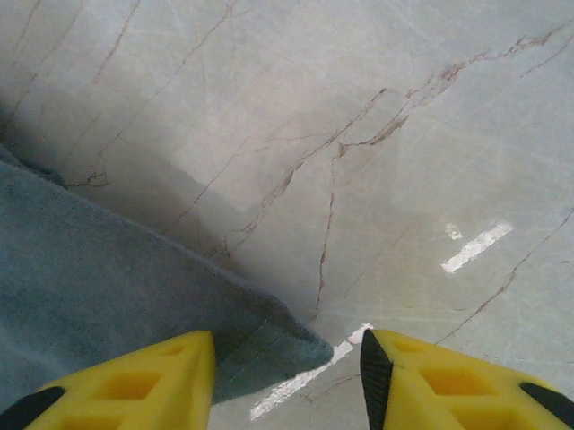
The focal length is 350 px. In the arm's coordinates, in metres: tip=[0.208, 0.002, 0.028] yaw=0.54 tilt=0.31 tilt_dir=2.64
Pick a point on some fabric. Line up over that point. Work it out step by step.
Fabric: at (270, 344)
Going straight down, the gripper lands at: (293, 331)
Gap right in the image ≈ -0.007 m
Gap up in the image ≈ -0.004 m
Image right, in the arm's axes = (cos(yaw), sin(yaw)) = (cos(0.54), sin(0.54)) = (0.858, 0.514)
Image up, in the arm's axes = (-sin(yaw), cos(yaw)) = (-0.514, 0.858)
Move = gap right × image right + gap up × image up = -0.007 × (0.858, 0.514) + (-0.004) × (-0.514, 0.858) = (-0.004, -0.007) m
New position = tip + move = (0.208, 0.002) + (-0.004, -0.007) = (0.204, -0.005) m
Length of the move = √((-0.004)² + (-0.007)²) = 0.008 m
Lined up already (within 0.02 m)? 0.008 < 0.02, so yes
